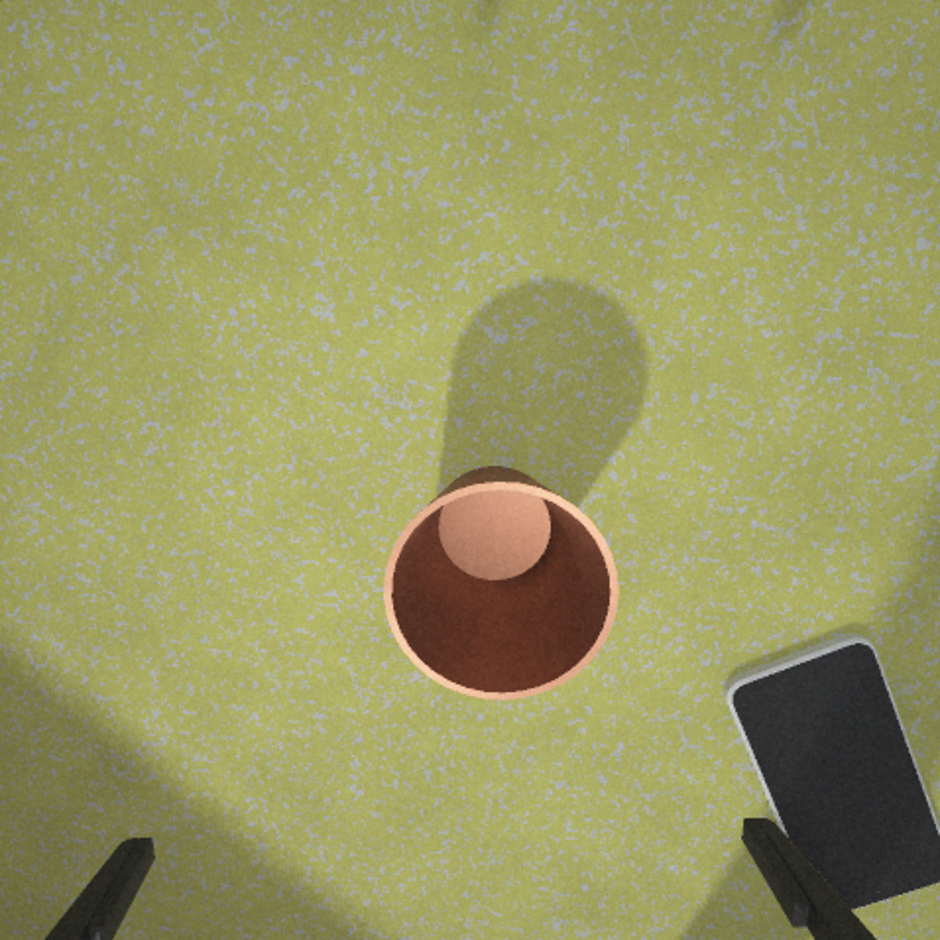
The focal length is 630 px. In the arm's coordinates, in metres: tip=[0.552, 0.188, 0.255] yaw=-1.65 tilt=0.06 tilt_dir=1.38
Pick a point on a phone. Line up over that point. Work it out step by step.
Phone: at (840, 769)
Where the gripper would land: (467, 503)
Offset right in the picture ≈ 0.194 m
Offset up in the picture ≈ -0.147 m
Picture right, in the arm's axes = (cos(yaw), sin(yaw)) = (cos(-1.65), sin(-1.65)) = (-0.079, -0.997)
Picture up, in the arm's axes = (-sin(yaw), cos(yaw)) = (0.997, -0.079)
Move = offset right × picture right + offset up × picture up = 0.194 × (-0.079, -0.997) + (-0.147) × (0.997, -0.079) = (-0.162, -0.182) m
New position = tip + move = (0.552, 0.188) + (-0.162, -0.182) = (0.390, 0.006) m
Length of the move = √((-0.162)² + (-0.182)²) = 0.244 m
Lined up to begin with (within 0.02 m)? 0.244 ≥ 0.02, so no
